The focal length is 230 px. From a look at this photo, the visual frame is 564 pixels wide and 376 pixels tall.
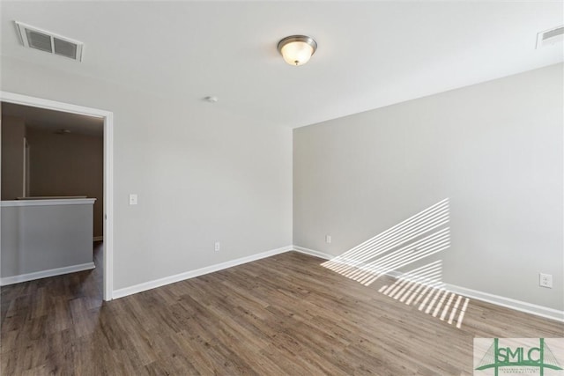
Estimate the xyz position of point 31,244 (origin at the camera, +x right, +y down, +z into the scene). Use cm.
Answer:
(-357, 80, 331)

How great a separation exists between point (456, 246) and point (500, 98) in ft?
5.74

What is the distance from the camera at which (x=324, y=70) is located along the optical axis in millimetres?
2422

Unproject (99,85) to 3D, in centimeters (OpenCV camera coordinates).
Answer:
(-204, -114, 260)

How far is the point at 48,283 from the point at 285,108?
411cm

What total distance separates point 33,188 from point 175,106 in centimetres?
462

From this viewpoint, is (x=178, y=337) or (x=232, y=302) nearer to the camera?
(x=178, y=337)

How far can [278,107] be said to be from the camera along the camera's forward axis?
3.58 metres

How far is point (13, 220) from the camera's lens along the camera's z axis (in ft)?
10.6

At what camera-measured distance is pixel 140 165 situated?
2889 mm

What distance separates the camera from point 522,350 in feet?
6.09

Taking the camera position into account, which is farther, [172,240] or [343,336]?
[172,240]

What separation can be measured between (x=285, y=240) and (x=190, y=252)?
194 centimetres

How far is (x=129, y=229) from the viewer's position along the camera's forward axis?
9.19 ft

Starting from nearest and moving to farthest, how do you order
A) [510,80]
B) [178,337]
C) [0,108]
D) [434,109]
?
[178,337] < [510,80] < [434,109] < [0,108]

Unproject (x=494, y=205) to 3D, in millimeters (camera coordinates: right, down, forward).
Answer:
(2385, 198, 2605)

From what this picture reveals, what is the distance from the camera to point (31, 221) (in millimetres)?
3328

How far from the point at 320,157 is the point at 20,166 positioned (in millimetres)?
5473

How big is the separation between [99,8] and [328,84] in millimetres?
2125

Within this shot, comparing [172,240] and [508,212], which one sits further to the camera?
[172,240]

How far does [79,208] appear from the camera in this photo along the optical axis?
3.73 m

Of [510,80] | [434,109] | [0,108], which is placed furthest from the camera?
[0,108]

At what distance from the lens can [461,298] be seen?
2688mm
